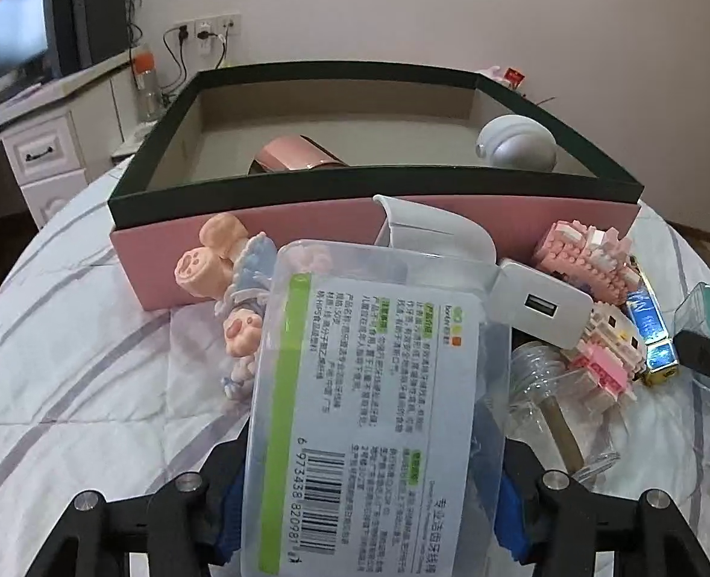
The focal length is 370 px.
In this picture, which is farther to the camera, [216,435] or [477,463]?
[216,435]

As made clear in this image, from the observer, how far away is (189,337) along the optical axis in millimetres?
145

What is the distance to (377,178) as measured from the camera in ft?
0.459

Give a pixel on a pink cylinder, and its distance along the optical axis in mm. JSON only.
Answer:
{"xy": [299, 157], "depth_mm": 170}

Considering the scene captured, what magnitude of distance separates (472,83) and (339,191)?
0.959 ft

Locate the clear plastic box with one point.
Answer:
(371, 416)

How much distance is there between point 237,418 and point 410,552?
0.077 m

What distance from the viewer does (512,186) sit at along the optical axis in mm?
153

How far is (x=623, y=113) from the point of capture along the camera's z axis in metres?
1.280

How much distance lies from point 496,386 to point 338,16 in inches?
54.14

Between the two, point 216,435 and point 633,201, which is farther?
point 633,201

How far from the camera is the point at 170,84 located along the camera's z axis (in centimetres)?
111.8

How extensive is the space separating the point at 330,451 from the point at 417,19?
1422 mm

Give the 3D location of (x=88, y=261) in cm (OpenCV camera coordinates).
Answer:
(-15.3, -1.8, 17.3)

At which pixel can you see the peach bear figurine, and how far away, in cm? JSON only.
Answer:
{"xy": [214, 272], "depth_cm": 11.3}

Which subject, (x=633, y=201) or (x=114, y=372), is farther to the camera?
(x=633, y=201)

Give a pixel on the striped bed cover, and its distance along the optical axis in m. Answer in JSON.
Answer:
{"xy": [76, 374], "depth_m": 0.123}

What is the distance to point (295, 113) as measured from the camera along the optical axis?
323 millimetres

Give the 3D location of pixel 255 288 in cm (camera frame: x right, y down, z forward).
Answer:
(-3.2, 0.0, 11.8)

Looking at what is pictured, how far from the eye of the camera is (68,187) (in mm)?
818

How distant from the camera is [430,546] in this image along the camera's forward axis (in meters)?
0.067
